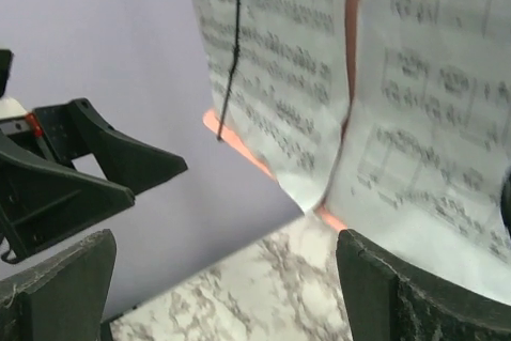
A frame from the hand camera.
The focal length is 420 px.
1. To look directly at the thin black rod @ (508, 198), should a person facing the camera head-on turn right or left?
left
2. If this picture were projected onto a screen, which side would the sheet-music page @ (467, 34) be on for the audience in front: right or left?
right
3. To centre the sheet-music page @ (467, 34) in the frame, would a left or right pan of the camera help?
right
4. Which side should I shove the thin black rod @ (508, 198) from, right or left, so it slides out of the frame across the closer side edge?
left
